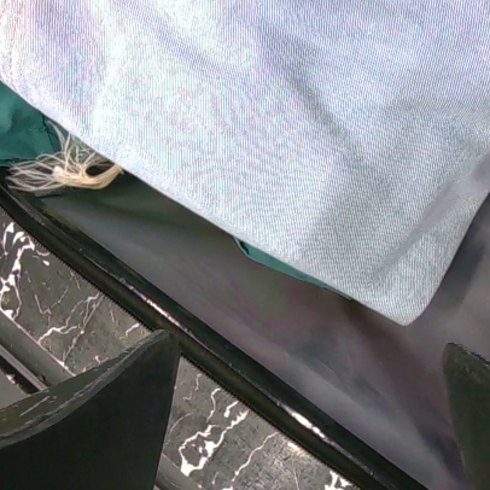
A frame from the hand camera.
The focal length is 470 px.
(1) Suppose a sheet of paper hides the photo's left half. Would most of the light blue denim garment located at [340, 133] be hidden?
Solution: no
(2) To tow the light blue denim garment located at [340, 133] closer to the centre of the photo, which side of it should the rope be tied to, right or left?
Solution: left
